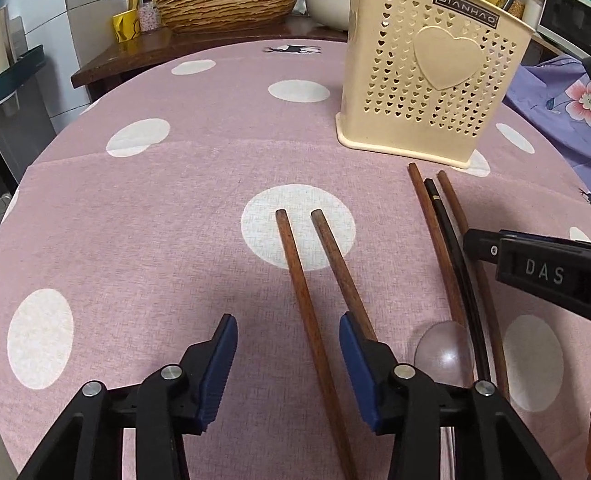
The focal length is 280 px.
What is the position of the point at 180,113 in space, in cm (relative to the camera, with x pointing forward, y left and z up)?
(25.6, 12.0, 13.4)

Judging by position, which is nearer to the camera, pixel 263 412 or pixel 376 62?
pixel 263 412

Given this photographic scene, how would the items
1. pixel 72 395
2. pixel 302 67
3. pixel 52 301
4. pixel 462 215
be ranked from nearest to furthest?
pixel 72 395 < pixel 52 301 < pixel 462 215 < pixel 302 67

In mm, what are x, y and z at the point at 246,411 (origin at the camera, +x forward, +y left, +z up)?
(107, 22, -77)

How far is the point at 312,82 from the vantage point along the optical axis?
312 mm

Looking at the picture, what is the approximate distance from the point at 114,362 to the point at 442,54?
0.28 metres

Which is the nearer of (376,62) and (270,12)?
(376,62)

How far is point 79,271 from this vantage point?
14.1cm

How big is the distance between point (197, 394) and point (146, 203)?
0.15 meters

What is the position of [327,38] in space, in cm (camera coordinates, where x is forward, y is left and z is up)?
(50.1, -7.4, 44.5)

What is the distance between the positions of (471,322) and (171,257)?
18.0 centimetres

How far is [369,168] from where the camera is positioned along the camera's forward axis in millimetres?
210

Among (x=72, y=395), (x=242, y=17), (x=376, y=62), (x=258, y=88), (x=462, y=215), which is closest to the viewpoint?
(x=72, y=395)

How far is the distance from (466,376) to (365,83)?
0.653ft

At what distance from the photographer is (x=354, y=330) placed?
9.7cm

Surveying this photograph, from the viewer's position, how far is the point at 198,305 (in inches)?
5.39

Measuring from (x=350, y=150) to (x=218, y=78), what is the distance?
8.62 inches

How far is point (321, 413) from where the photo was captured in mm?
109

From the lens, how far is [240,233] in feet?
0.55

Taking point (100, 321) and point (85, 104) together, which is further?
point (85, 104)

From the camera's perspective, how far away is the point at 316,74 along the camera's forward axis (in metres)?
0.33

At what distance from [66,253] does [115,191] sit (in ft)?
0.21

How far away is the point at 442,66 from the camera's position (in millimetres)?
152
